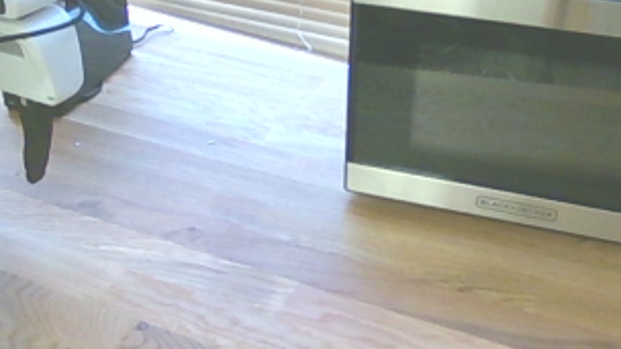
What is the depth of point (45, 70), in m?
0.640
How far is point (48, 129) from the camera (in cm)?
71.5
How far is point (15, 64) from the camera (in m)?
0.659
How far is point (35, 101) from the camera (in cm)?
68.0
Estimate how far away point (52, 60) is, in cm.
63.9
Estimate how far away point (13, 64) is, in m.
0.660
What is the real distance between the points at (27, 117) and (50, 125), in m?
0.025
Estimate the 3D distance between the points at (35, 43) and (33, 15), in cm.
2.4
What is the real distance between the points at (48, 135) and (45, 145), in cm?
1.0
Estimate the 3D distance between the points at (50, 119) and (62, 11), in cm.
10.8
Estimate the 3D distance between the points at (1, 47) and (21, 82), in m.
0.032
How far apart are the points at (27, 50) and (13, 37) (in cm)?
1.8
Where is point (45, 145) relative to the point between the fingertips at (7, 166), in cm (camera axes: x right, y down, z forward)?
4.9, -1.9, -3.8
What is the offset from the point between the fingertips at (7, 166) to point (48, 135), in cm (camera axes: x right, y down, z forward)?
5.2, -2.8, -4.1
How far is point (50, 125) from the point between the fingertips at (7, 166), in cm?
8.0
